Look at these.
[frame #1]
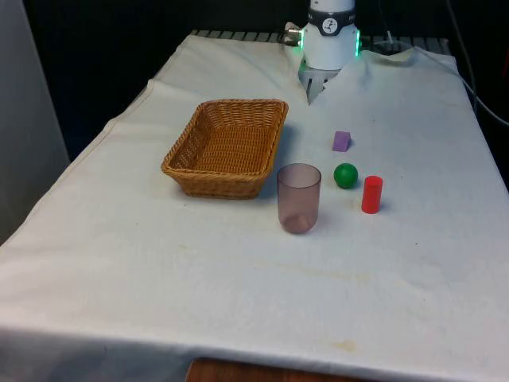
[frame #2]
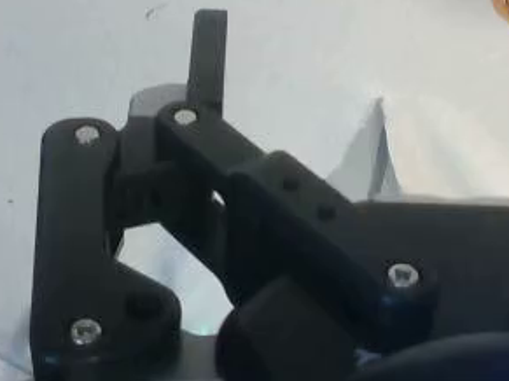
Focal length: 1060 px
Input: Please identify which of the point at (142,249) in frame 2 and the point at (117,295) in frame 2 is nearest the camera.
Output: the point at (117,295) in frame 2
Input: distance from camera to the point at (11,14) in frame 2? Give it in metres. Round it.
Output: 0.65 m
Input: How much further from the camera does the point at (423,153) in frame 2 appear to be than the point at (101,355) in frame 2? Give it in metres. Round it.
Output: 0.58 m
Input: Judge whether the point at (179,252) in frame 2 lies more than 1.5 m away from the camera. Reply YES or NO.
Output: NO
